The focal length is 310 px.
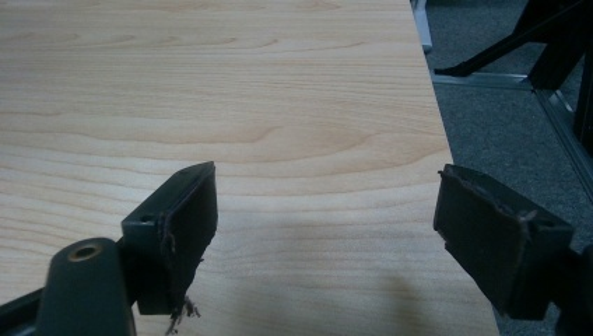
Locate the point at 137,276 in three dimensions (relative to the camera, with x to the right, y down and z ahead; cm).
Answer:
(-3.5, 2.4, 6.6)

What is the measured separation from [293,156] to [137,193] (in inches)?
3.05

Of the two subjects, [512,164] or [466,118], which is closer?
[512,164]

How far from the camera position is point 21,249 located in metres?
0.128

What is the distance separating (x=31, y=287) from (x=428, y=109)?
20.4 cm

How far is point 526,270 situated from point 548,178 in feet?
3.513

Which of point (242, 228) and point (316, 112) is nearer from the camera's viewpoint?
point (242, 228)

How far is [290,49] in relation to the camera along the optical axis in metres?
0.224

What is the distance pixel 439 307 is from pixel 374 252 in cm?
2.9

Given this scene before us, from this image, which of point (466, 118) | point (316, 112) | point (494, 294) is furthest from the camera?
point (466, 118)

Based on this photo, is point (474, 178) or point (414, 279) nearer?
point (474, 178)

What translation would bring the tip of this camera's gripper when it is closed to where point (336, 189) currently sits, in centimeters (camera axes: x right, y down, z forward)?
(1.0, 0.4, 3.0)

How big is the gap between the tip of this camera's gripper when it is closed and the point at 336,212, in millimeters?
28

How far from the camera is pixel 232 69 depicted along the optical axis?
21.1cm

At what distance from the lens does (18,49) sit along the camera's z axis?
24.0 cm

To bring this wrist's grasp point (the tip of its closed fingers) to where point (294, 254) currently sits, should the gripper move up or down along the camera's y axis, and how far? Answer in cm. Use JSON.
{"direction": "down", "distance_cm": 2.8}

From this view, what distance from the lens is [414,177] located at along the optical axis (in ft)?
0.479

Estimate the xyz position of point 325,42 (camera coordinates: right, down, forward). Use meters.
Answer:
(0.022, -0.094, 0.230)

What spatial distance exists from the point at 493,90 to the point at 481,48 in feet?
0.963

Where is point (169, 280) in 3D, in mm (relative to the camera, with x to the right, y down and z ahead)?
(-28, 25, 67)

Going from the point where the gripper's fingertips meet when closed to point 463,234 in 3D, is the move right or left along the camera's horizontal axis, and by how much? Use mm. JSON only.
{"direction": "right", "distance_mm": 37}

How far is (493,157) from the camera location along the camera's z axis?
0.938 m

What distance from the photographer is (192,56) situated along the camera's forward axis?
0.733ft

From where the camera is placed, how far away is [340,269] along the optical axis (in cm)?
11.9

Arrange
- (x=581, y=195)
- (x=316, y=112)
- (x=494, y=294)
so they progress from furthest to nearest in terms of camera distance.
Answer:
(x=581, y=195) > (x=316, y=112) > (x=494, y=294)

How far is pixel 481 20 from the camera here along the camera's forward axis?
1478 mm

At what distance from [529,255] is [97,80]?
24.9 centimetres
